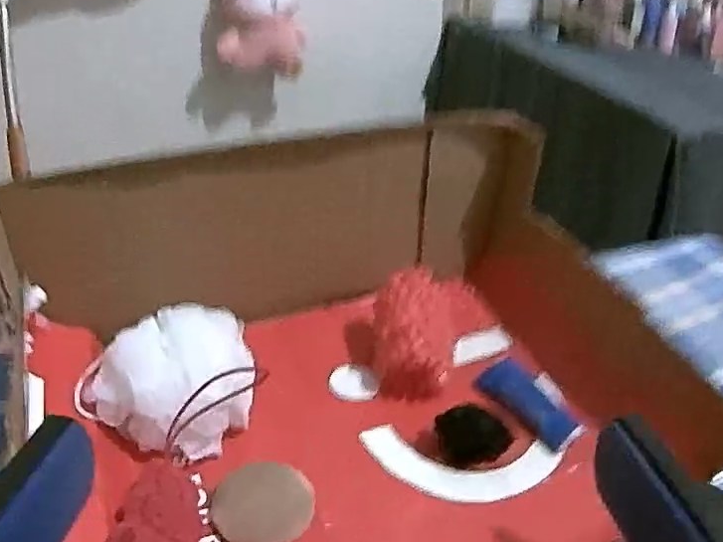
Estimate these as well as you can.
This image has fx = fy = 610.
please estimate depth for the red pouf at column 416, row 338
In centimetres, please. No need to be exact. Along the camera's viewing axis, the red pouf at column 416, row 338 is 36 centimeters out.
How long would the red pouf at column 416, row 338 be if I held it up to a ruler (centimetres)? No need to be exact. Measured along its longest side, the red pouf at column 416, row 338 is about 8 centimeters.
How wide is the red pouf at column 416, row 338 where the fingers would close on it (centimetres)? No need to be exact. The physical width of the red pouf at column 416, row 338 comes out to 5 centimeters.
